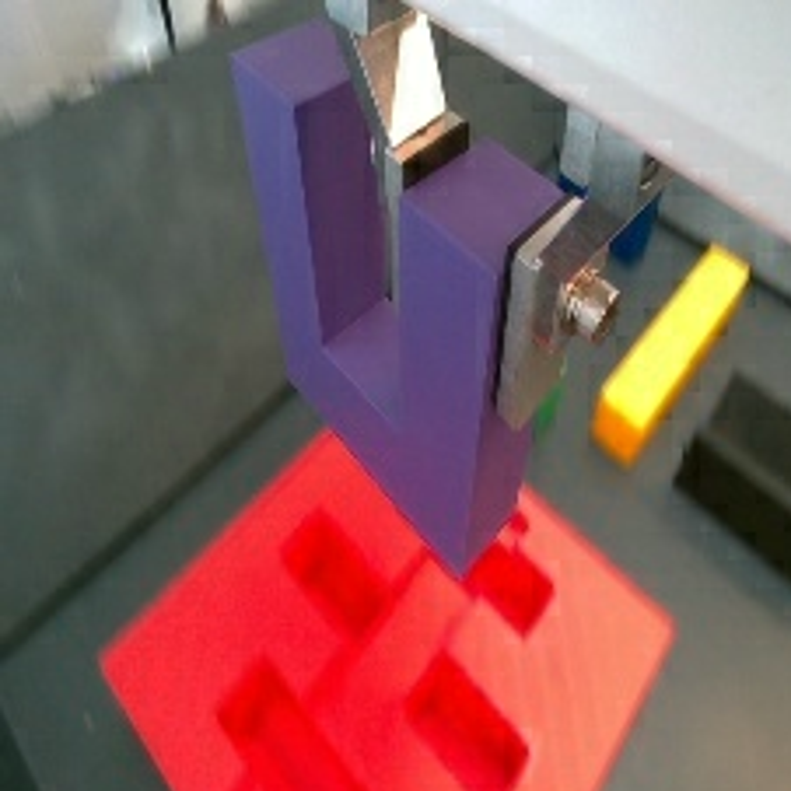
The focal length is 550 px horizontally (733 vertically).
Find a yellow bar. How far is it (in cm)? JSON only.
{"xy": [656, 372], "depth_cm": 43.5}
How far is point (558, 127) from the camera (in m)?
0.637
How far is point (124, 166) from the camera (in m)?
0.382
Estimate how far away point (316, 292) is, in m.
0.177
